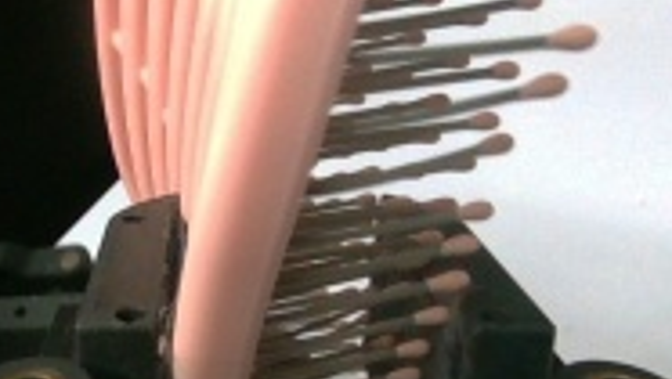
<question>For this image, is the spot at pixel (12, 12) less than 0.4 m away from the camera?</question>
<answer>No.</answer>
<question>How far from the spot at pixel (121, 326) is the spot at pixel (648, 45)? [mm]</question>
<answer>292 mm.</answer>
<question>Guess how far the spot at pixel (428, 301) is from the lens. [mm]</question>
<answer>85 mm.</answer>
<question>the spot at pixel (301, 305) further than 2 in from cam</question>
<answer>Yes.</answer>
